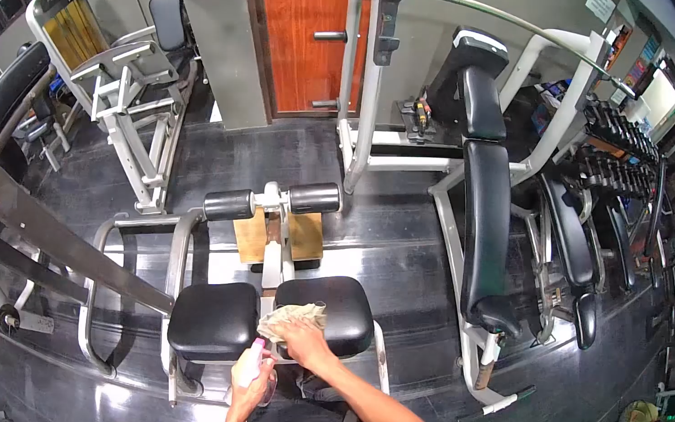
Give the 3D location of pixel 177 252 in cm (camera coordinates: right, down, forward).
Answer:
(-79.6, 20.3, 121.6)

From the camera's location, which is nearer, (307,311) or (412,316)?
(307,311)

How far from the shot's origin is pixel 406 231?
1.625 metres

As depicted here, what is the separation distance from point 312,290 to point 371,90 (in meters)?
0.738

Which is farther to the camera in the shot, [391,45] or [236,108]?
[236,108]

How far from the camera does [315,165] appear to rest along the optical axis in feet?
5.728

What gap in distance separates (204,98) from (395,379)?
2.391 m

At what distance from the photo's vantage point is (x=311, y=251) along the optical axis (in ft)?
4.555

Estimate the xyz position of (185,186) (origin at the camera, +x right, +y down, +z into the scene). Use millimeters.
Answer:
(-992, -173, 1630)

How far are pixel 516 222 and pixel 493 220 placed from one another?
2.485 feet

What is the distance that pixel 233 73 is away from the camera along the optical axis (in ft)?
4.677

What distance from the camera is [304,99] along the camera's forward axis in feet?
5.794

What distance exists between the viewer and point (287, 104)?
5.923 ft

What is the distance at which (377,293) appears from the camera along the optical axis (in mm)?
1435

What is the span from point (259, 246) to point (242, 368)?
3.167ft

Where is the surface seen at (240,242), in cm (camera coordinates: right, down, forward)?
(-48.5, 15.8, 133.2)

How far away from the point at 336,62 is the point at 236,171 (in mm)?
916

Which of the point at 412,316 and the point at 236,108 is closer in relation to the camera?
the point at 412,316

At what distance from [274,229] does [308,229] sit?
0.273 meters

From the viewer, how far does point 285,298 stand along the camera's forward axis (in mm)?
680

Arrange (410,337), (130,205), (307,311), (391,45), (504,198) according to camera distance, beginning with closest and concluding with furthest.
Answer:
(307,311)
(391,45)
(504,198)
(410,337)
(130,205)

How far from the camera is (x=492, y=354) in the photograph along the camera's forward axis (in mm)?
1066

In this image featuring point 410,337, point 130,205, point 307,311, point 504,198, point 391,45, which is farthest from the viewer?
point 130,205
